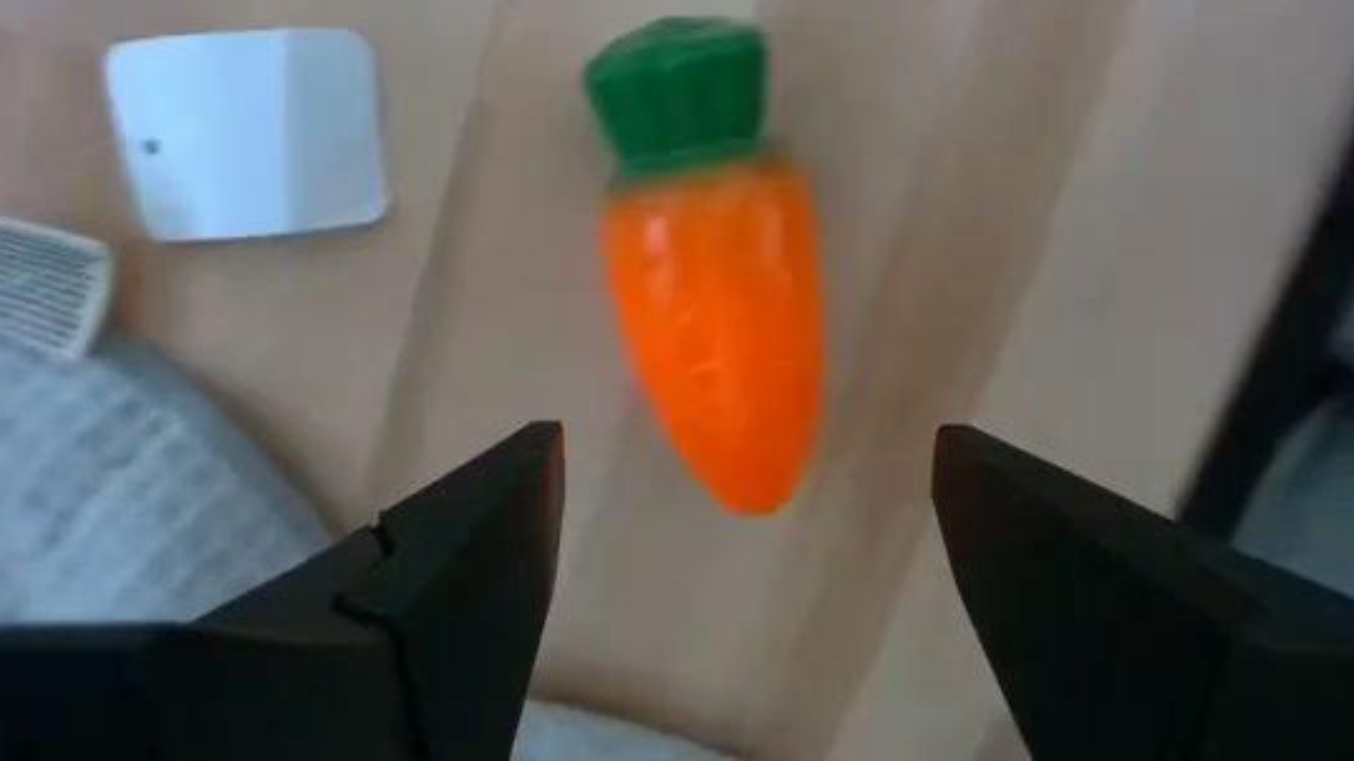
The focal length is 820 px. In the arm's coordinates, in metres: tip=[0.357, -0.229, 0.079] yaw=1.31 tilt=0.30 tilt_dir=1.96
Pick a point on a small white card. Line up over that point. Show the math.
Small white card: at (248, 132)
Going straight down, the gripper lands at: (618, 317)
Offset right in the picture ≈ -0.075 m
Offset up in the picture ≈ 0.045 m
Picture right, in the arm's axes = (cos(yaw), sin(yaw)) = (cos(1.31), sin(1.31)) = (0.258, 0.966)
Picture up, in the arm's axes = (-sin(yaw), cos(yaw)) = (-0.966, 0.258)
Move = offset right × picture right + offset up × picture up = -0.075 × (0.258, 0.966) + 0.045 × (-0.966, 0.258) = (-0.063, -0.061) m
Target = tip + move = (0.357, -0.229) + (-0.063, -0.061) = (0.294, -0.290) m
Length of the move = √((-0.063)² + (-0.061)²) = 0.088 m
Lined up to begin with (within 0.02 m)? 0.088 ≥ 0.02, so no
